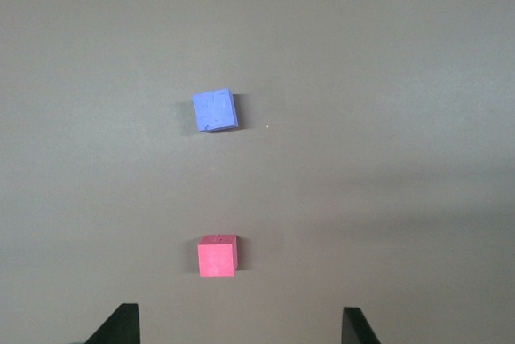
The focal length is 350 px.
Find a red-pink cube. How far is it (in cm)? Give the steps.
Position in the image: (217, 255)
Edges: (217, 235), (217, 276)
Size in the image = 276 - 235 = 41 px
Actual size ≈ 7.5 cm
Depth = focal length · actual size / size in the image = 350 · 7.5 / 41 = 64.0 cm
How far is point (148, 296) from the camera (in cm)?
67.1
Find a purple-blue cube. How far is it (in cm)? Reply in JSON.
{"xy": [215, 111], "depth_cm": 55.7}
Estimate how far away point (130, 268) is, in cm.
66.3
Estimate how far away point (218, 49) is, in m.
0.596
